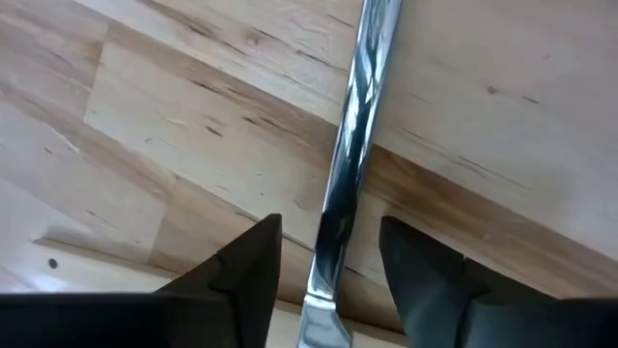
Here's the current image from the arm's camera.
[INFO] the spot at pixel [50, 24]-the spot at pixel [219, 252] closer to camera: spot at pixel [219, 252]
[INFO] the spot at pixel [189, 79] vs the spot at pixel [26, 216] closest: spot at pixel [189, 79]
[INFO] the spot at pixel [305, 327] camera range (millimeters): 103
